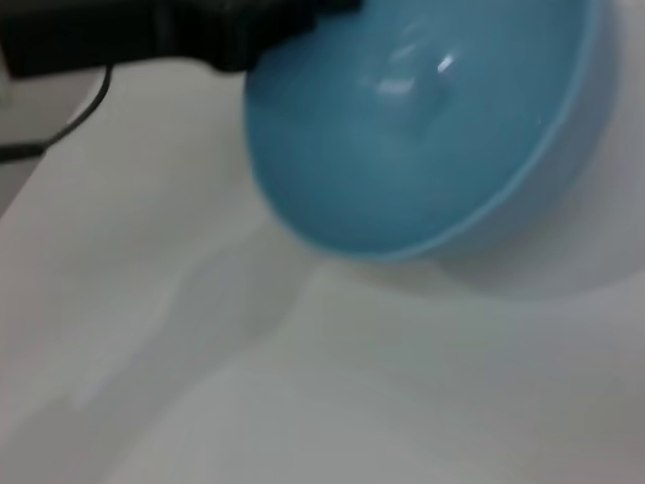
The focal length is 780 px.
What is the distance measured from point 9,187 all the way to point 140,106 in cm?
16.7

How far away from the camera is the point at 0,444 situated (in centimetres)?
50.4

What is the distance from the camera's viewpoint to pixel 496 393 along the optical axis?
12.66 inches

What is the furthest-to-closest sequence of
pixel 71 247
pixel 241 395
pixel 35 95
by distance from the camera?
pixel 35 95
pixel 71 247
pixel 241 395

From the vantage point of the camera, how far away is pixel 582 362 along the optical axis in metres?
0.31

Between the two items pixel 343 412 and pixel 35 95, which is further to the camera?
pixel 35 95

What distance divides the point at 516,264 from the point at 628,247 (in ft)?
0.15

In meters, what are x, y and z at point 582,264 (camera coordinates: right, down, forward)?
(0.109, 0.010, 0.331)

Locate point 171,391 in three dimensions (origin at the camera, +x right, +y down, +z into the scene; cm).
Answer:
(-8.5, 8.4, 43.4)

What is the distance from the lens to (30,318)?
0.57m

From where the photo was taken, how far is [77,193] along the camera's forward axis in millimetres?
637

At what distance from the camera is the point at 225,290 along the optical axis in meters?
0.45

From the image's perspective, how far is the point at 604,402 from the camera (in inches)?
11.63

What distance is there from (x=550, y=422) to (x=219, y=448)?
16.9 centimetres

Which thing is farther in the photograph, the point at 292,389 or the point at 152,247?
the point at 152,247

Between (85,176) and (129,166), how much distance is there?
6.0 centimetres

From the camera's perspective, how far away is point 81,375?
492mm

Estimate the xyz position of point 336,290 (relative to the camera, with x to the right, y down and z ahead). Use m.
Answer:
(0.007, 0.025, 0.401)

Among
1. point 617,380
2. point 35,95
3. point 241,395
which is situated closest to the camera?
point 617,380

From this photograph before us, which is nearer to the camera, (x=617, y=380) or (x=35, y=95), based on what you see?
(x=617, y=380)

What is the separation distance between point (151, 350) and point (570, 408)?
25.5 centimetres

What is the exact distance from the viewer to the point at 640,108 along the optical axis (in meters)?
0.36

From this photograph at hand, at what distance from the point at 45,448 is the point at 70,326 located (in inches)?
3.51
